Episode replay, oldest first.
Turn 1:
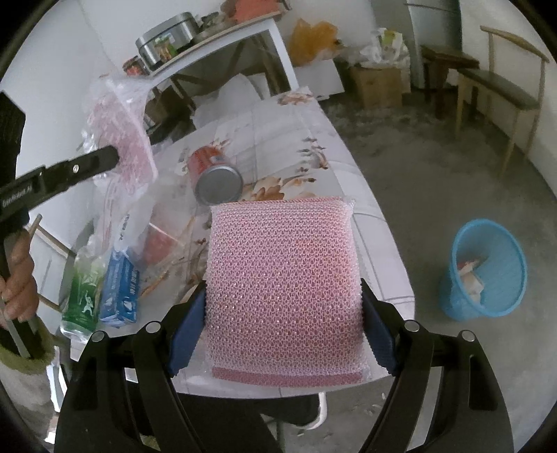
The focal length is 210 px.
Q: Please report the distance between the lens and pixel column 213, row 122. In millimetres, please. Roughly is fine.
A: 527 millimeters.
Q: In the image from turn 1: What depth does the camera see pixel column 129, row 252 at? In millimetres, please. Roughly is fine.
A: 232 millimeters.
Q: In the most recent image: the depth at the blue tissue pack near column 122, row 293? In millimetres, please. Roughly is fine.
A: 200 millimeters.
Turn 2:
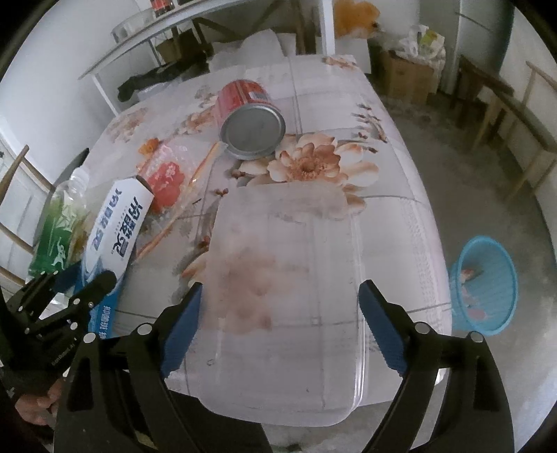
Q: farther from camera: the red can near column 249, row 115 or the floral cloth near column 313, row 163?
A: The floral cloth.
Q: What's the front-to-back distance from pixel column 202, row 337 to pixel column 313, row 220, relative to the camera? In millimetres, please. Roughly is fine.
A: 34 millimeters.
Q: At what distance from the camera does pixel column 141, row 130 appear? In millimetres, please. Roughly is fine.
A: 326 millimeters.
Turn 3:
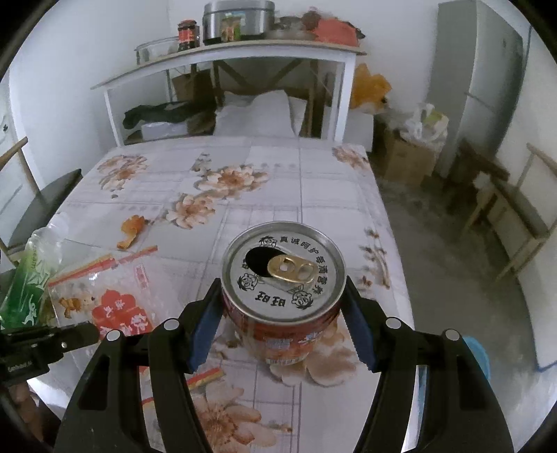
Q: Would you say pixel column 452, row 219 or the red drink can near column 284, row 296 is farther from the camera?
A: Pixel column 452, row 219.
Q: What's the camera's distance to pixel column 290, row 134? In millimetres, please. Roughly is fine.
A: 1211 millimeters.
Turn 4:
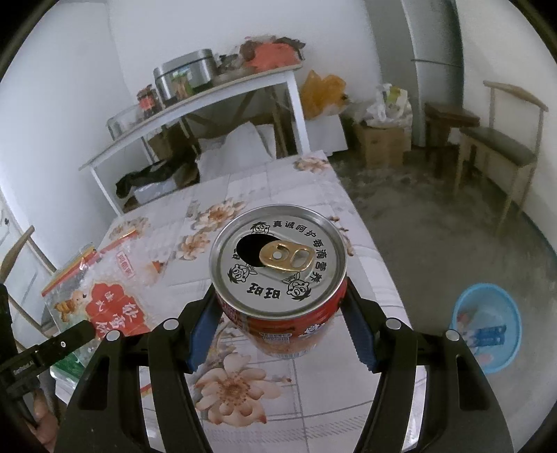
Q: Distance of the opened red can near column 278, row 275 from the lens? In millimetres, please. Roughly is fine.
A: 84 millimeters.
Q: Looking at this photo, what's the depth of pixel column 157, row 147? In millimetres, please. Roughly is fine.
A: 1427 millimeters.
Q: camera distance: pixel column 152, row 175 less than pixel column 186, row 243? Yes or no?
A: No.
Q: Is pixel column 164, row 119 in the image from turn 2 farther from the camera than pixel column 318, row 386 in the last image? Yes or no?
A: Yes.
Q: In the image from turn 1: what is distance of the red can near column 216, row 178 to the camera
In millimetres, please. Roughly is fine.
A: 244 millimeters.
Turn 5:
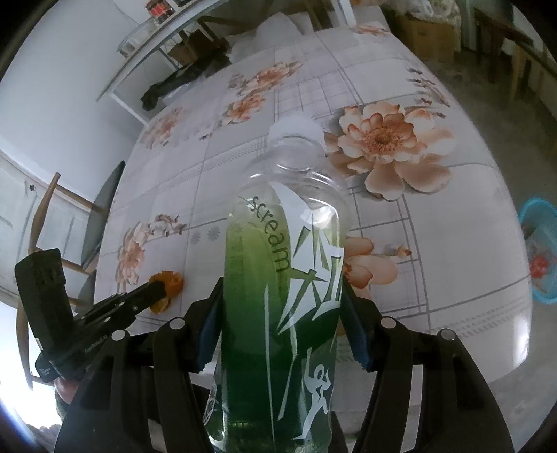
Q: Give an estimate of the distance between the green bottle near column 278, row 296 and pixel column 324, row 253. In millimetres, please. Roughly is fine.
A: 27 millimeters.
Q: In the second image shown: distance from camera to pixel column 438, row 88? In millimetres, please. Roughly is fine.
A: 1072 millimeters.
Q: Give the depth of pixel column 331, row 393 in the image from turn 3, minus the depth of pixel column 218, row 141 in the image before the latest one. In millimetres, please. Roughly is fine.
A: -1153 millimeters.
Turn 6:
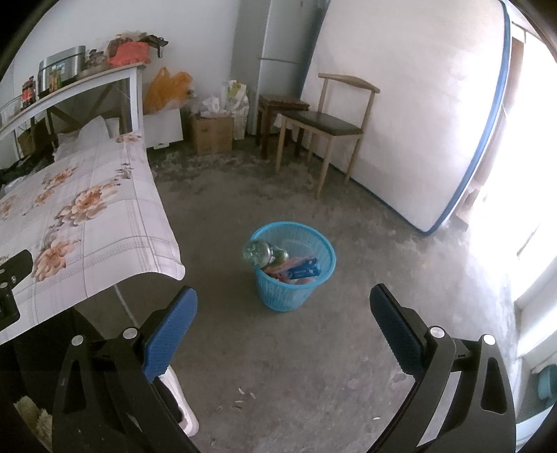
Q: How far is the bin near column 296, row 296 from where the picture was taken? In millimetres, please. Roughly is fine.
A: 611 millimeters.
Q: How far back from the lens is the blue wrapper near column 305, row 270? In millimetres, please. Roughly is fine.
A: 642 millimeters.
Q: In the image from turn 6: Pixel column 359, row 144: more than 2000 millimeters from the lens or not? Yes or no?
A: No.
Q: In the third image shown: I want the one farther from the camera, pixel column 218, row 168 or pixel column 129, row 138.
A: Pixel column 129, row 138.
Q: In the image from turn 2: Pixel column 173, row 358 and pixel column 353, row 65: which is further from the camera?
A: Pixel column 353, row 65.
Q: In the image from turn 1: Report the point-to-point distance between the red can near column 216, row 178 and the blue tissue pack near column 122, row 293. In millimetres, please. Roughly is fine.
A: 188 millimeters.
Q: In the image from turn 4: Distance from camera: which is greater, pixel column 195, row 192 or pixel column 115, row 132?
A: Pixel column 115, row 132.
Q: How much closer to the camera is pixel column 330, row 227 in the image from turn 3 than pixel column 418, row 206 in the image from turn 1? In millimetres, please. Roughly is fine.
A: 445 millimeters.
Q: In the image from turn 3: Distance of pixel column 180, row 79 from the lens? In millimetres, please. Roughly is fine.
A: 1167 millimeters.
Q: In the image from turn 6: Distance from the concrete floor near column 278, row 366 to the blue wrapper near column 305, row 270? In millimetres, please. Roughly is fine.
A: 312 millimeters.
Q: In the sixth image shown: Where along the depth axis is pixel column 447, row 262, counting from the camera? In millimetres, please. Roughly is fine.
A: 1004 millimeters.
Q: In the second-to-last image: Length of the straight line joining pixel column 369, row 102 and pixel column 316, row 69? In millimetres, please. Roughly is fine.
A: 129 millimeters.
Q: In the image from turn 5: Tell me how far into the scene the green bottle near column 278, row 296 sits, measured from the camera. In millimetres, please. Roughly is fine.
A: 81 millimeters.
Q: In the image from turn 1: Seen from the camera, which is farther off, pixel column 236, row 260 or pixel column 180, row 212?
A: Pixel column 180, row 212.
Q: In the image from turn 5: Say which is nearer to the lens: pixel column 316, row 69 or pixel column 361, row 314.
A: Pixel column 361, row 314.
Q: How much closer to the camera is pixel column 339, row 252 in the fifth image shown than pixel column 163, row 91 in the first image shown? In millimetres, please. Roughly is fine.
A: 1208 millimeters.
